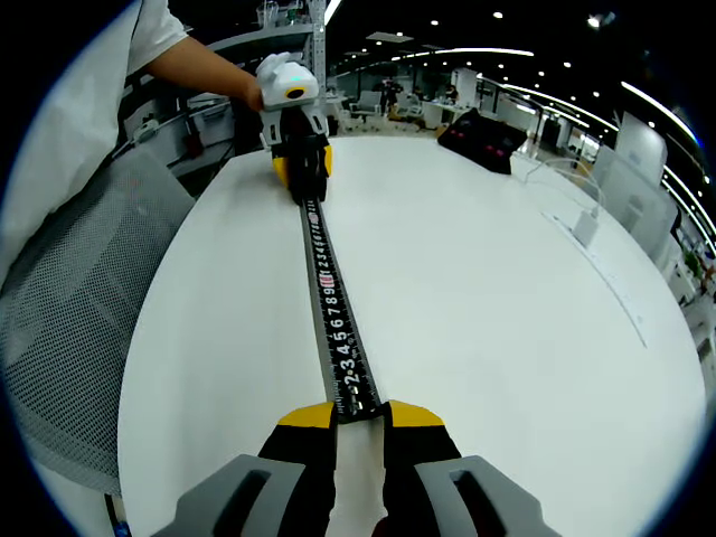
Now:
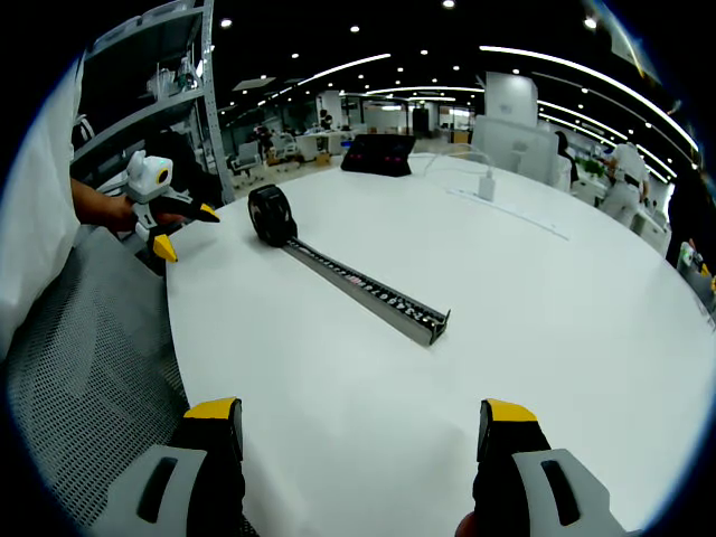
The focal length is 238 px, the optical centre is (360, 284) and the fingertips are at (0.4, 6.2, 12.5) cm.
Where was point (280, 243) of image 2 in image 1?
[298, 201]
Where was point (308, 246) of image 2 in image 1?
[322, 215]
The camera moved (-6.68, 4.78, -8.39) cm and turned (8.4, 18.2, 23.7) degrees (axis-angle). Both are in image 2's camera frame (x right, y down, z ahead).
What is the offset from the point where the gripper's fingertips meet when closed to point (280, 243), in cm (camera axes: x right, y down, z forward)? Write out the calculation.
Match in image 1: (298, 201)
Lens distortion: small
With the camera's turn undone = (298, 201) rotated by (-8.4, -18.2, -23.7) degrees = (186, 280)
Shift in x = 186 - 280 = -94 px
Pixels from centre = 186 - 360 = -174 px
Depth = (focal length * move right - pixels from centre * move ahead) / shift = (238 * (-6.68) - (-174) * (-8.39)) / (-94) = (-1589.84 - 1459.86) / (-94) = -3049.7 / (-94) = 32.4 cm
Right of the camera ~ -11.6 cm
Down from the camera ~ -5.9 cm
Offset = (right, down, depth) - fingertips = (-11.6, -5.9, 32.4) - (0.4, 6.2, 12.5) = (-12.0, -12.1, 19.9) cm
Between the fingers? no
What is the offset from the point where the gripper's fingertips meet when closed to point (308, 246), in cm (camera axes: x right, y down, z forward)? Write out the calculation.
Match in image 1: (322, 215)
Lens distortion: small
With the camera's turn undone = (322, 215) rotated by (-8.4, -18.2, -23.7) degrees = (221, 284)
Shift in x = 221 - 308 = -87 px
Pixels from centre = 221 - 360 = -139 px
Depth = (focal length * move right - pixels from centre * move ahead) / shift = (238 * (-6.68) - (-139) * (-8.39)) / (-87) = (-1589.84 - 1166.21) / (-87) = -2756.05 / (-87) = 31.7 cm
Right of the camera ~ -7.2 cm
Down from the camera ~ -5.1 cm
Offset = (right, down, depth) - fingertips = (-7.2, -5.1, 31.7) - (0.4, 6.2, 12.5) = (-7.6, -11.3, 19.2) cm
Between the fingers? no
